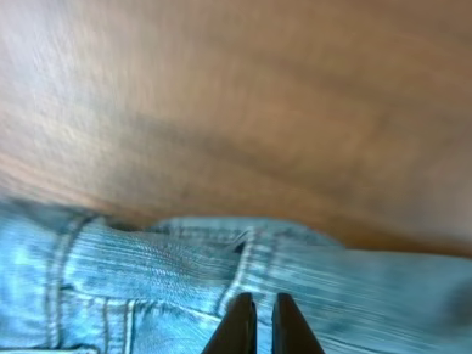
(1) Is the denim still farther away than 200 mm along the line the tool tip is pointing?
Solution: no
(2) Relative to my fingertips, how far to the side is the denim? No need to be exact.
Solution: 93 mm left
